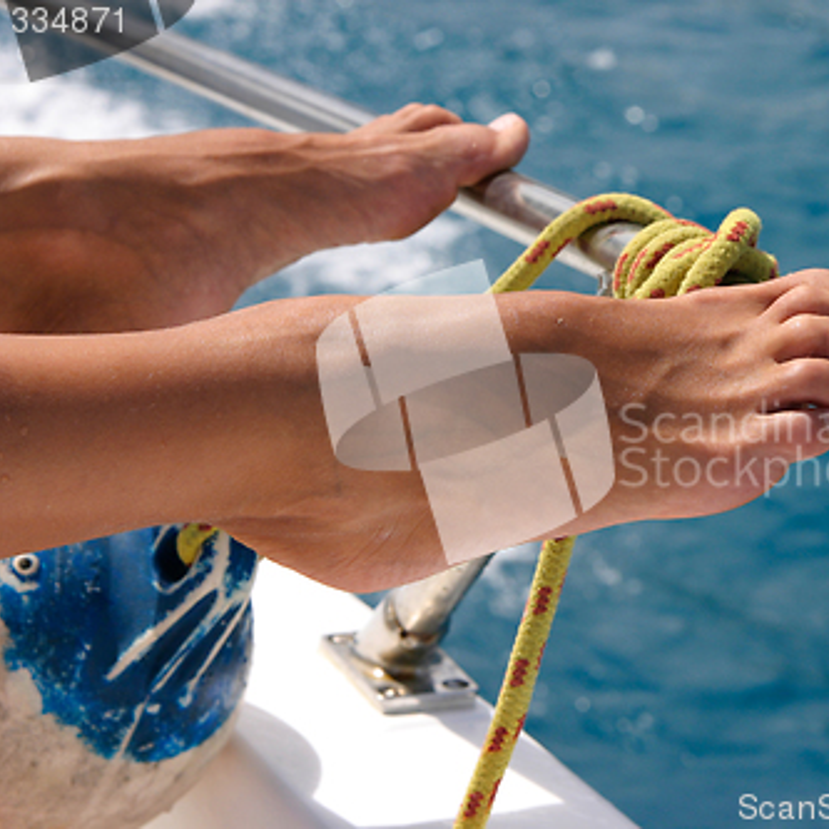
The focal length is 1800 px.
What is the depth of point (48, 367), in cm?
53.2
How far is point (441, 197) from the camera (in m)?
0.78
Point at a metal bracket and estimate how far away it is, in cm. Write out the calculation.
Pixel: (404, 688)
Opposite edges: (322, 648), (474, 698)
Size in the image = √((474 − 322)² + (698 − 648)²) = 160 px
Actual size ≈ 6.6 cm
Distance = focal length × actual size / size in the image = 1800 × 6.6 / 160 = 74.2 cm
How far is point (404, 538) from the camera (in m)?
0.61
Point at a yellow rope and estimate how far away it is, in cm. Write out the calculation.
Pixel: (631, 280)
Opposite edges: (466, 827), (665, 215)
Size in the image = √((665 − 466)² + (827 − 215)²) = 644 px
Actual size ≈ 23.0 cm
Distance = focal length × actual size / size in the image = 1800 × 23.0 / 644 = 64.3 cm
